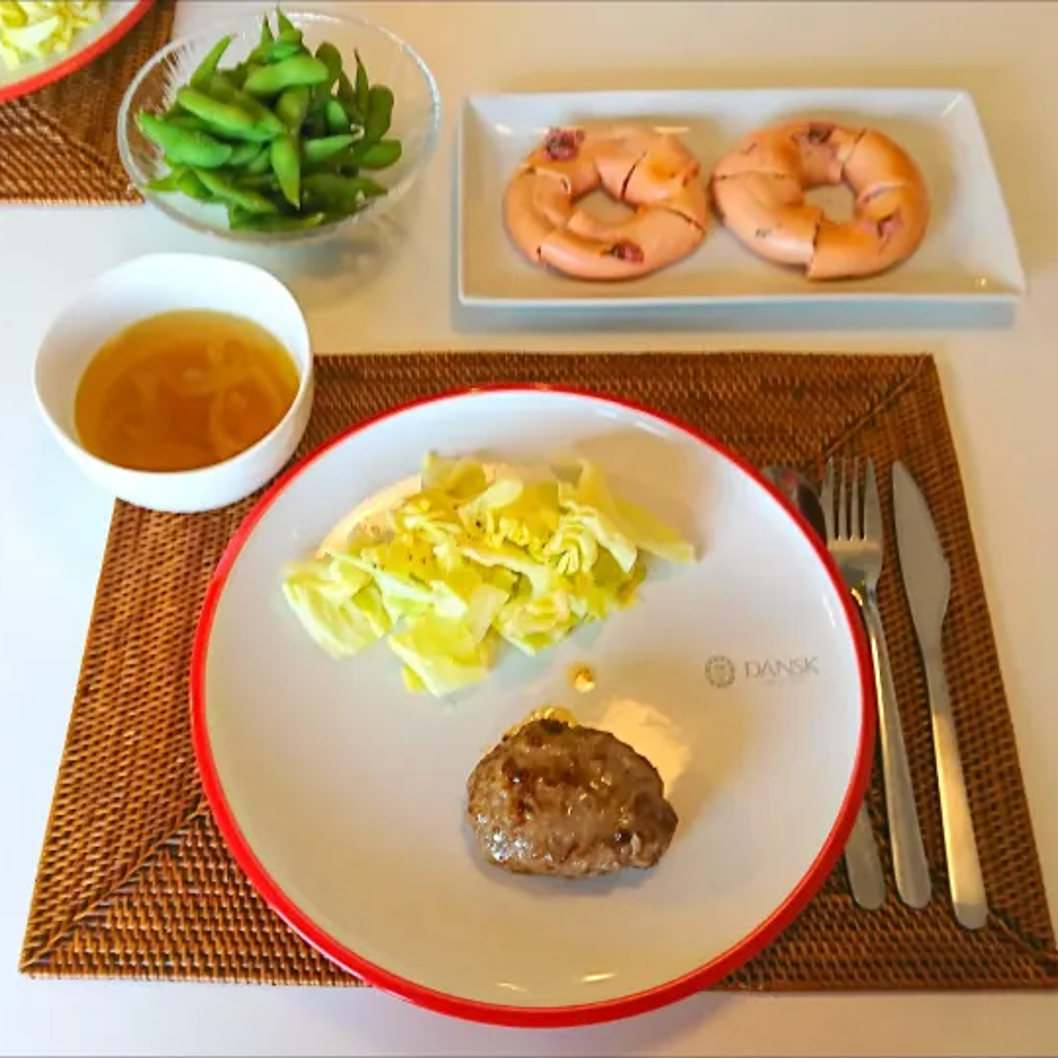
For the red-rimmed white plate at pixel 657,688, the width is 27.3 cm.
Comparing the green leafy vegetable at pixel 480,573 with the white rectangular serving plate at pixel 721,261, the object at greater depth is the white rectangular serving plate.
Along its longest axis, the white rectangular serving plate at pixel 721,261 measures 28.4 cm.
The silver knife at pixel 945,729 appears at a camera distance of 58.2 cm.
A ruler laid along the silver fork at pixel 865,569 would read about 19.7 cm.
